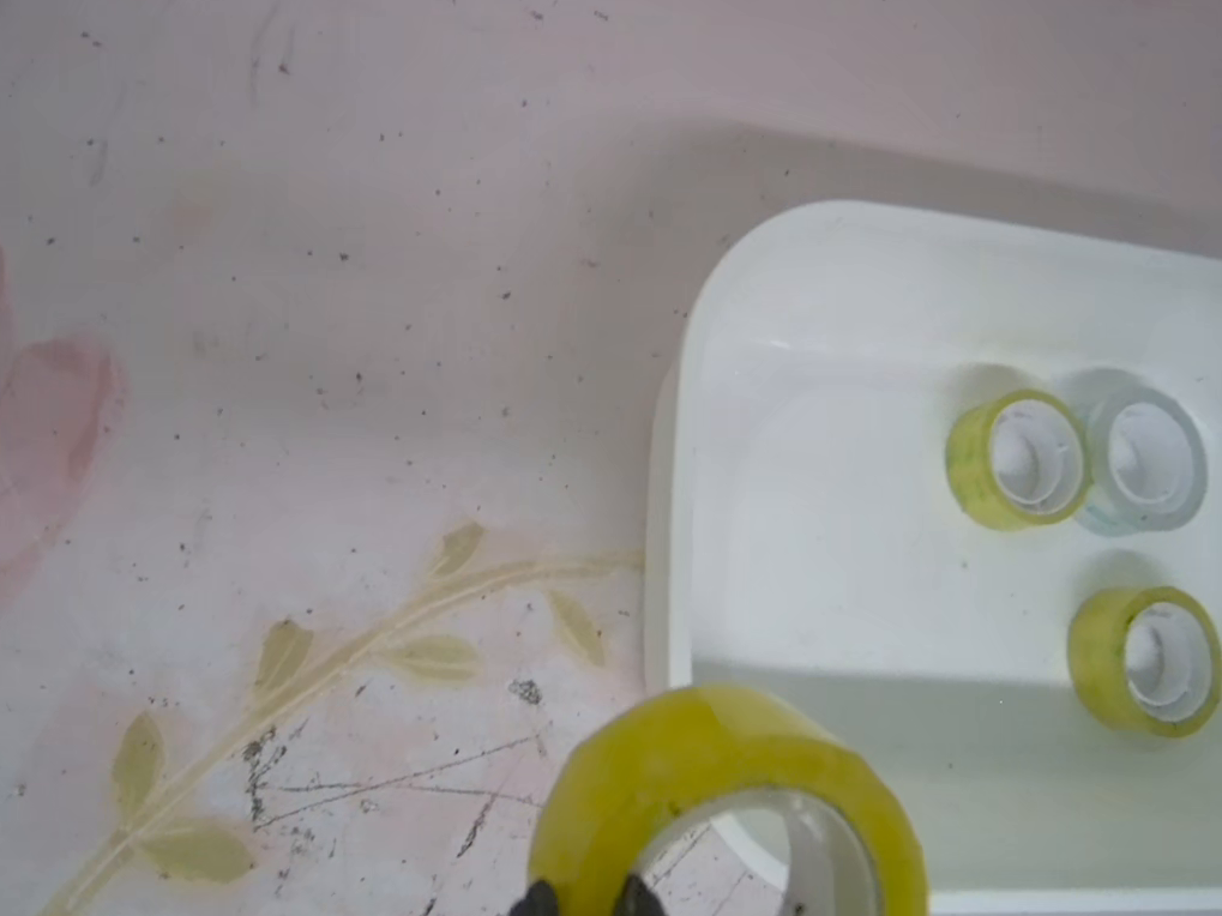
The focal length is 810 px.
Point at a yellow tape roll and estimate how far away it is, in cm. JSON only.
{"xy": [1143, 642], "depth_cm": 28.4}
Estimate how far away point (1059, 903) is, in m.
0.196
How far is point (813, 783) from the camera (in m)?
0.095
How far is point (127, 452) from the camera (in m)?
0.229
